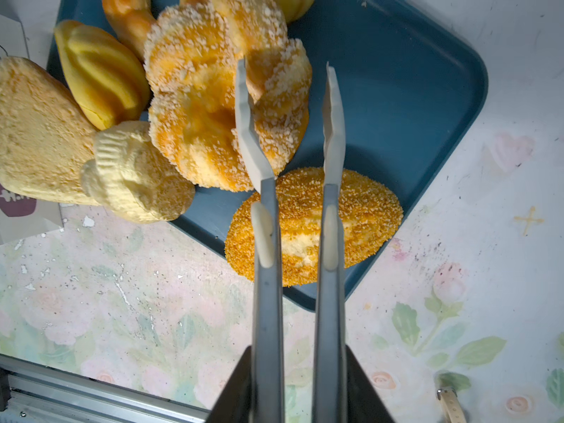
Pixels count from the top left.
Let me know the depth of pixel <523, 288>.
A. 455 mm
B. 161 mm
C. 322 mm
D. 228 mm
D
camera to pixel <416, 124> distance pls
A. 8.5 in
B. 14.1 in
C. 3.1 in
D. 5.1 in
A
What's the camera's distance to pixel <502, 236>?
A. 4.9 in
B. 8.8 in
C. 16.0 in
B
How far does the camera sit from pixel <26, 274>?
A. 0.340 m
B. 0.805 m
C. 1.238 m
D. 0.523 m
A
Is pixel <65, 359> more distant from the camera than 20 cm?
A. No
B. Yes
B
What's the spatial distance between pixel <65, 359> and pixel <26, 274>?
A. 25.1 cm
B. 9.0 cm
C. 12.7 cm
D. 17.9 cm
C
